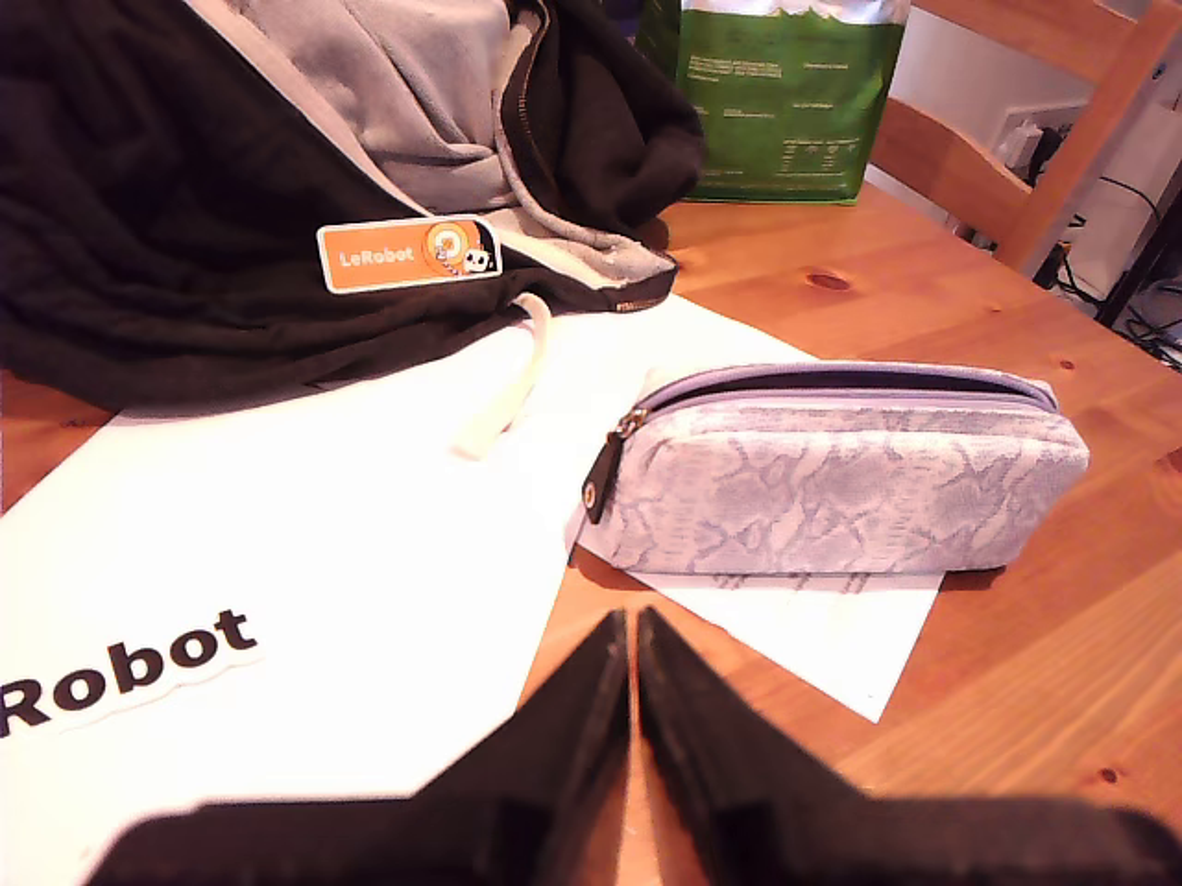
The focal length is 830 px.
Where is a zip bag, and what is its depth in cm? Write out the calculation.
Pixel: (843, 473)
Edge pixels: (593, 467), (1085, 467)
Apparent span = 1085 − 593 = 492 px
Actual span ≈ 18.8 cm
Depth = focal length × actual span / apparent span = 830 × 18.8 / 492 = 31.7 cm
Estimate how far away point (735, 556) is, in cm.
33.6
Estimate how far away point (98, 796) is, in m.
0.25
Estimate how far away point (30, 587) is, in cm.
29.4
